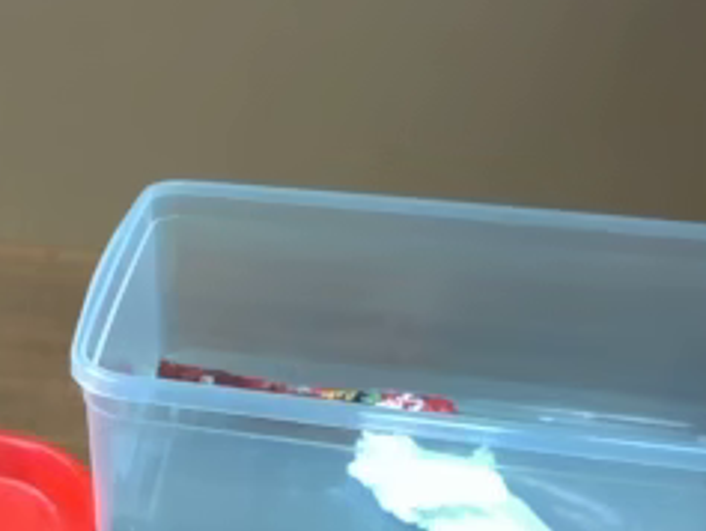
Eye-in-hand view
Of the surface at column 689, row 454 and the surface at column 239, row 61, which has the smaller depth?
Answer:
The surface at column 689, row 454
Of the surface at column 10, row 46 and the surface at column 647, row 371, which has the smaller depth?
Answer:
The surface at column 647, row 371
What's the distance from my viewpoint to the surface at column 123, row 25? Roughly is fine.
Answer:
Around 22 inches
